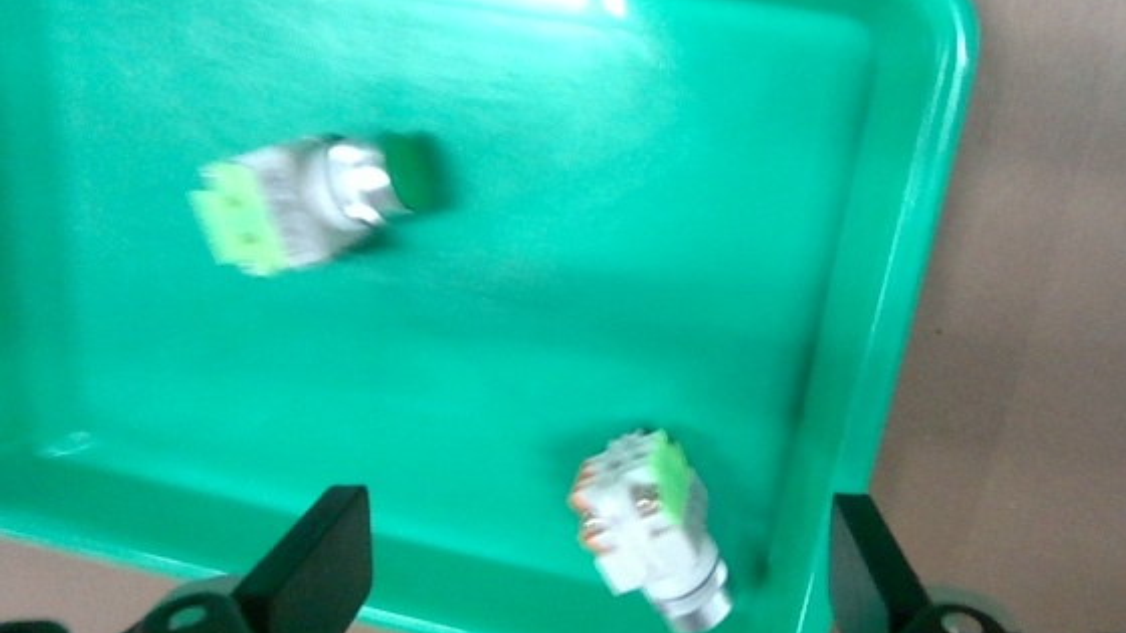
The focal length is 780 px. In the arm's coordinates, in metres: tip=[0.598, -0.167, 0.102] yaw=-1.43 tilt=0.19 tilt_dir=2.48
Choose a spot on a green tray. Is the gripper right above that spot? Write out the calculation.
Green tray: pixel (690, 113)
Going straight down, the gripper lands at: (660, 361)
Gap right in the image: about 0.012 m
Gap up in the image: about 0.082 m
Image right, in the arm's axes = (cos(yaw), sin(yaw)) = (cos(-1.43), sin(-1.43)) = (0.140, -0.990)
Image up, in the arm's axes = (-sin(yaw), cos(yaw)) = (0.990, 0.140)
Move = gap right * image right + gap up * image up = 0.012 * (0.140, -0.990) + 0.082 * (0.990, 0.140) = (0.083, 0.000) m
New position = tip + move = (0.598, -0.167) + (0.083, 0.000) = (0.681, -0.167) m
Length of the move = sqrt(0.083^2 + 0.000^2) = 0.083 m
Lined up (within 0.02 m)? 0.083 >= 0.02, so no
